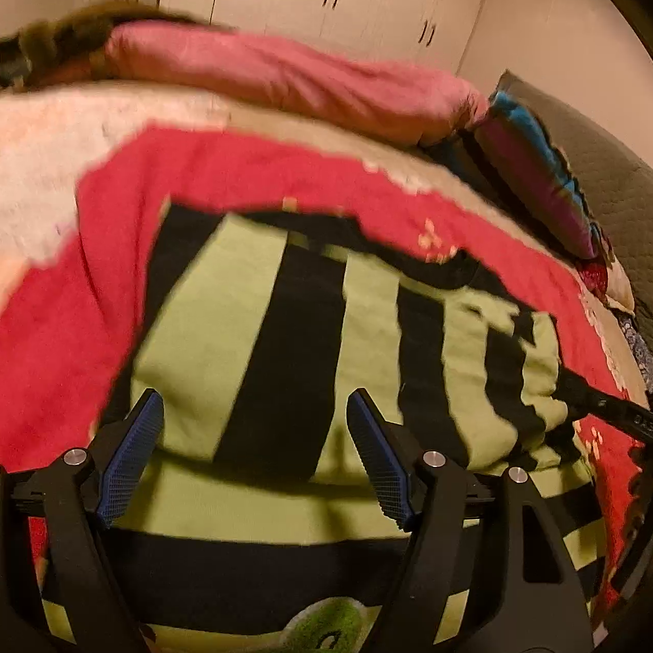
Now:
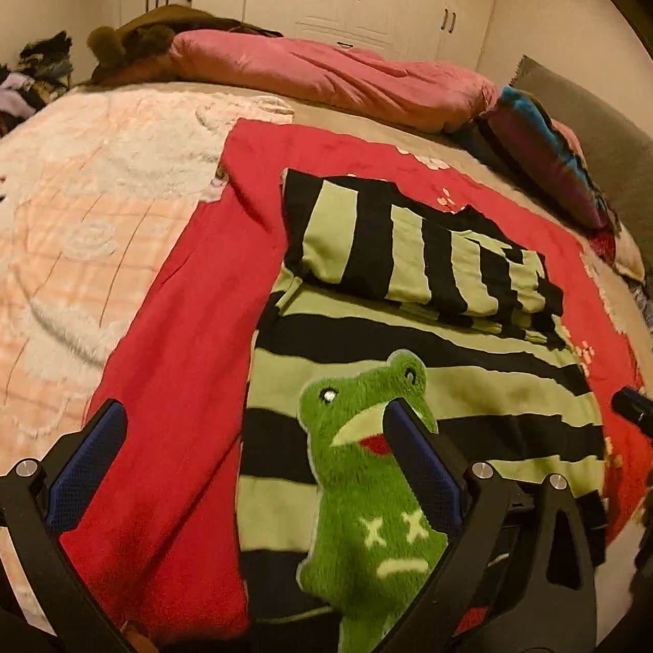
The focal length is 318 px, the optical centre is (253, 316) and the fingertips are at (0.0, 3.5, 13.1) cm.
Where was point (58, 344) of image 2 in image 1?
out of view
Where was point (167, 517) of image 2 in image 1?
out of view
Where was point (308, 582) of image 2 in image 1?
out of view
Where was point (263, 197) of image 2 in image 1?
[116, 253]
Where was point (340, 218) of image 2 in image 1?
[235, 302]
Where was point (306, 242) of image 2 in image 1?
[139, 379]
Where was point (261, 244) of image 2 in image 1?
[89, 357]
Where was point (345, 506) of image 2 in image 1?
out of view
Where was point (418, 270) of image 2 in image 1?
[387, 397]
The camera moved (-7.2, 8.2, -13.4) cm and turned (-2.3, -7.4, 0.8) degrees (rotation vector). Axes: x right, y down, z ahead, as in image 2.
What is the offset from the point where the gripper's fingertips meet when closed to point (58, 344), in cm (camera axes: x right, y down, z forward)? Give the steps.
In image 1: out of view, so can't triangulate
Depth ≈ 21.7 cm
Right of the camera ≈ -15.5 cm
Down from the camera ≈ 2.2 cm
Offset = (right, down, depth) − fingertips = (-15.5, 2.2, 21.7) − (0.0, 3.5, 13.1) = (-15.5, -1.3, 8.6) cm
Is that point where the fingertips would close? no
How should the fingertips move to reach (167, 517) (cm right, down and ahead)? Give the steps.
In image 1: out of view, so can't triangulate
Depth ≈ 14.2 cm
Right of the camera ≈ -4.7 cm
Down from the camera ≈ 10.9 cm
Offset = (right, down, depth) − fingertips = (-4.7, 10.9, 14.2) − (0.0, 3.5, 13.1) = (-4.7, 7.4, 1.1) cm
Is that point where the fingertips would close? no
